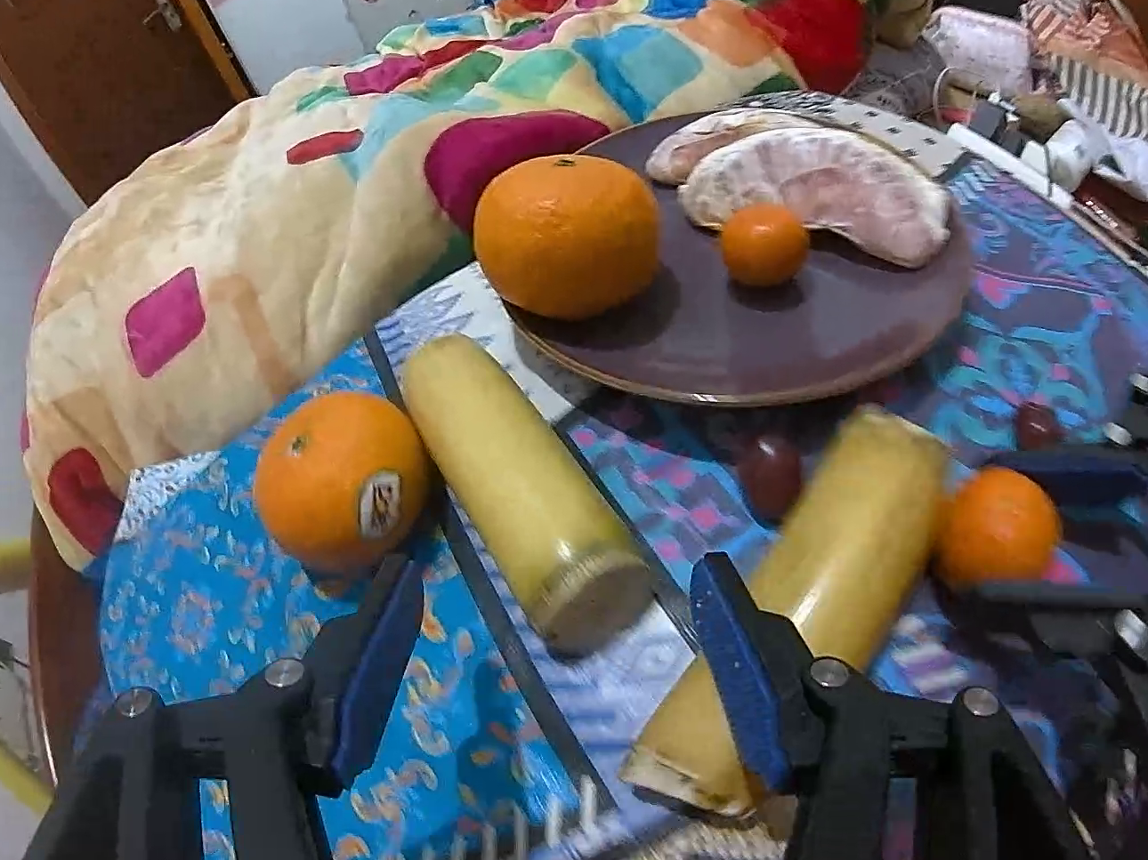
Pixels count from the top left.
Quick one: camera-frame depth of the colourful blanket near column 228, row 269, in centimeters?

The camera is 38.8 cm from the colourful blanket near column 228, row 269.

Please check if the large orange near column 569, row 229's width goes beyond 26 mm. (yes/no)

yes

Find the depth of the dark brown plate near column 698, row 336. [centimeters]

Its depth is about 18.7 cm.

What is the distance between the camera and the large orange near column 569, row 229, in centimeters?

I'd estimate 16.6 cm.

